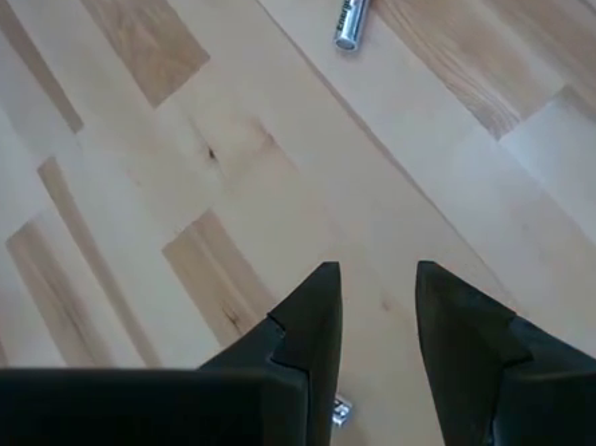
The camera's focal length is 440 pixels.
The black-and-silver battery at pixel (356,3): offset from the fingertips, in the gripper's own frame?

0.1 centimeters to the right / 7.8 centimeters up / 15.7 centimeters forward

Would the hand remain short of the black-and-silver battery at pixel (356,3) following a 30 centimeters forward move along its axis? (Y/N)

N

